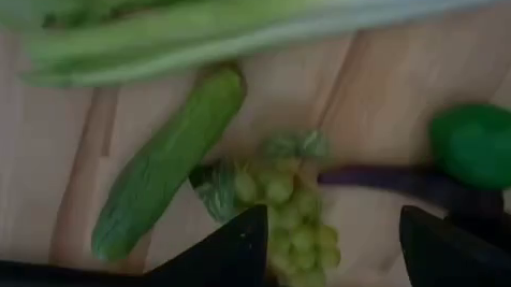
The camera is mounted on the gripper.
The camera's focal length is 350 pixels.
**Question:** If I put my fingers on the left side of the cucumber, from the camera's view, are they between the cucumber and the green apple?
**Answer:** no

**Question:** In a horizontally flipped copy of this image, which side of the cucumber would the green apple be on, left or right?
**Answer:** left

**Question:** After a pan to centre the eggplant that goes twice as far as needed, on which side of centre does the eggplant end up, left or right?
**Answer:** left

